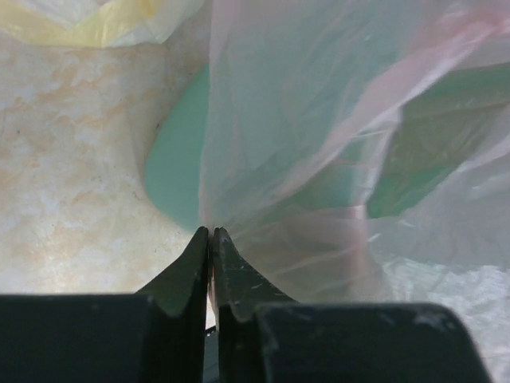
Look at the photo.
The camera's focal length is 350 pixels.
Question for the scene: gripper goes 10cm ahead in its facing direction — is the trash bag at column 77, row 23 still beyond it? Reply YES or NO.
YES
Is the trash bag at column 77, row 23 sitting left or right of the fingertips?
left
